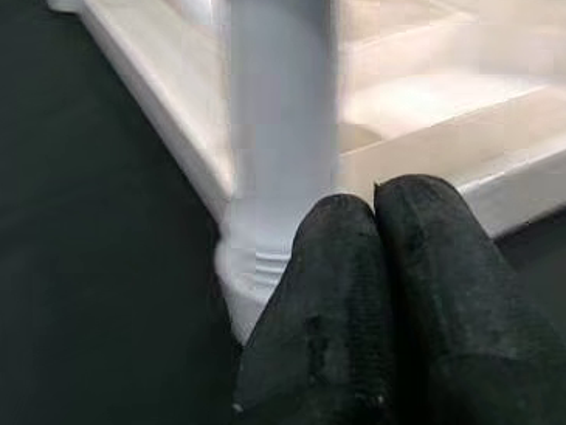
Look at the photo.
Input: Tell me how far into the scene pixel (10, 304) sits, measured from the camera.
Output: 28 centimeters
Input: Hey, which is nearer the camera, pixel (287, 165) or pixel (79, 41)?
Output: Pixel (287, 165)
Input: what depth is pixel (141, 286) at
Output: 27 centimeters
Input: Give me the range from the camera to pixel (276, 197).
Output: 20 centimeters
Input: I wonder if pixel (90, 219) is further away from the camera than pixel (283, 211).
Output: Yes
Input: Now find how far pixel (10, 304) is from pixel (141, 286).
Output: 6 centimeters
